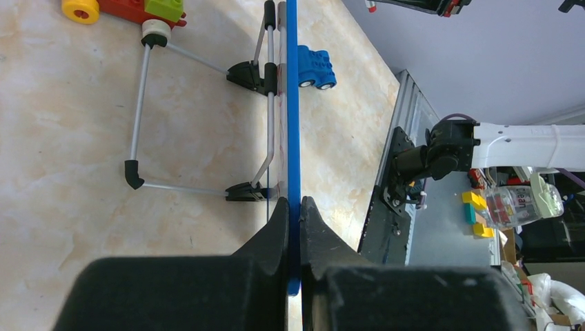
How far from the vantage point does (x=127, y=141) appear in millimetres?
276

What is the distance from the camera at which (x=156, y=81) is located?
309 mm

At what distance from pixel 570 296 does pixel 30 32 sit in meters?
3.501

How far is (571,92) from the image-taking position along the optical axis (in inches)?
26.62

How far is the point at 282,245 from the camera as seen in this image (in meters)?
0.088

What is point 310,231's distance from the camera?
0.098 meters

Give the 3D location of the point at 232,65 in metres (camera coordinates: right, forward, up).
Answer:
(-0.084, 0.385, 0.129)

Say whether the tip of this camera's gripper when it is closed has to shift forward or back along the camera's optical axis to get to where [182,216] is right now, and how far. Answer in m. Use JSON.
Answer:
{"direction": "forward", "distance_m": 0.142}

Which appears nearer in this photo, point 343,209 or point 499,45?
point 343,209

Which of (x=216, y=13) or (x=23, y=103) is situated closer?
(x=23, y=103)

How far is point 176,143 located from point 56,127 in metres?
0.098

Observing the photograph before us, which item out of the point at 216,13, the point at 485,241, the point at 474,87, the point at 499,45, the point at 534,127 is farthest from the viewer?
the point at 485,241

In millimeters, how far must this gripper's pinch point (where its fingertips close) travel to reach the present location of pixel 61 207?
201

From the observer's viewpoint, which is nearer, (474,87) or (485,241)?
(474,87)

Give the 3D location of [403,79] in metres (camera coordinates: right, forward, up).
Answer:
(0.268, 0.751, 0.217)

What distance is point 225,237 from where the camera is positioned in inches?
12.48

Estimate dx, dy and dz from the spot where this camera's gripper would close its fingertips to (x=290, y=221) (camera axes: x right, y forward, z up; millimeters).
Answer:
(-3, -42, -1)

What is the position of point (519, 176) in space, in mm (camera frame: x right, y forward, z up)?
(689, 917, -35)

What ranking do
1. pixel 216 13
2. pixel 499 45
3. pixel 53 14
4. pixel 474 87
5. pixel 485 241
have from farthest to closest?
pixel 485 241 > pixel 474 87 > pixel 499 45 > pixel 216 13 > pixel 53 14

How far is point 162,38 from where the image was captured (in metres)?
0.309

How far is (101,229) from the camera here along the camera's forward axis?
0.244m

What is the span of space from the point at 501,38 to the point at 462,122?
0.303m

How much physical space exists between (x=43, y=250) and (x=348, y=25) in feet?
2.037

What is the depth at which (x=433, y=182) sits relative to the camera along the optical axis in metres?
0.706

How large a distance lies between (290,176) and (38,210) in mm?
209

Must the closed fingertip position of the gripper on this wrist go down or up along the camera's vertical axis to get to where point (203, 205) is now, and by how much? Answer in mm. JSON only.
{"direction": "down", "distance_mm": 22}

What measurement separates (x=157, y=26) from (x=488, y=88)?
29.83 inches
